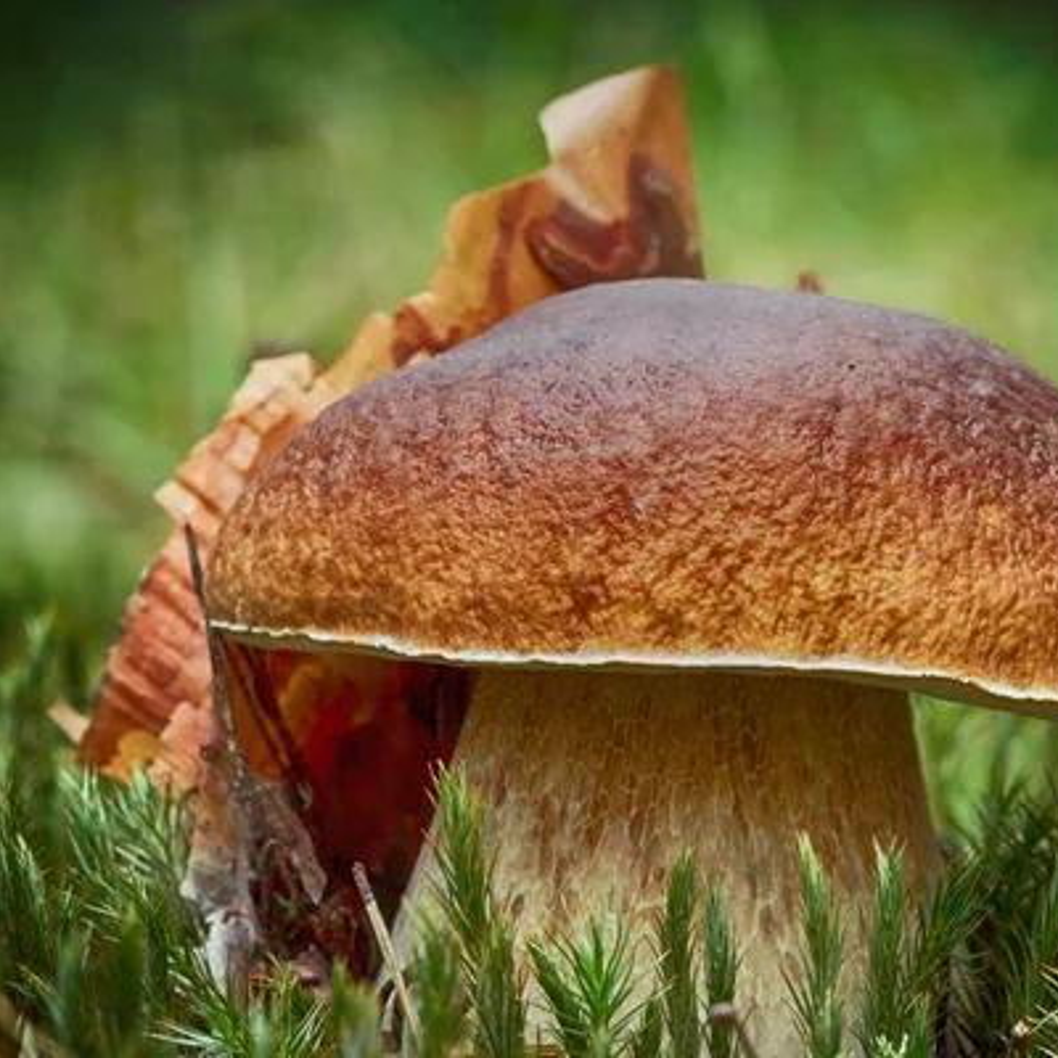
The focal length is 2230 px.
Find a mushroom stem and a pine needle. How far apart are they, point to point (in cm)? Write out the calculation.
Mushroom stem: pixel (683, 792), depth ≈ 29.8 cm
Pine needle: pixel (384, 948), depth ≈ 27.6 cm
Gap in the image plane ≈ 4.1 cm
Depth gap = 29.8 − 27.6 = 2.2 cm
Total distance = √(gap in the image plane² + depth gap²) = √(4.1² + 2.2²) = 4.7 cm
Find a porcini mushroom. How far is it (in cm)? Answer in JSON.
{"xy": [718, 583], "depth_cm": 26.4}
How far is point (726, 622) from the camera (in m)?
0.263
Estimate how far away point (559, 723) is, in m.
0.303
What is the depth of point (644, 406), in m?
0.275
